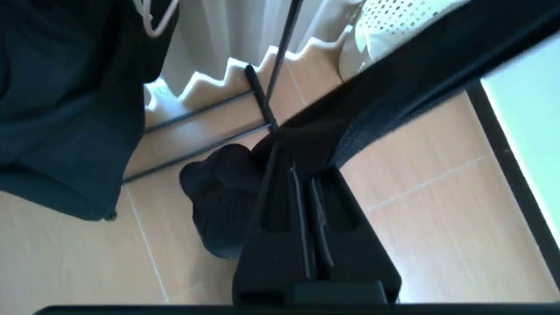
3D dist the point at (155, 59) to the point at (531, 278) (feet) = 5.8
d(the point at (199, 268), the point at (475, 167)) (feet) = 4.4
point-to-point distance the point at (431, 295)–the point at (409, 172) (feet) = 1.8
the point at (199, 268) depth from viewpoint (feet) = 3.7
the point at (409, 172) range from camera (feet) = 4.3
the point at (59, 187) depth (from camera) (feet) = 1.3
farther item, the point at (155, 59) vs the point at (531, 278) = point at (531, 278)
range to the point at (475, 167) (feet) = 4.5
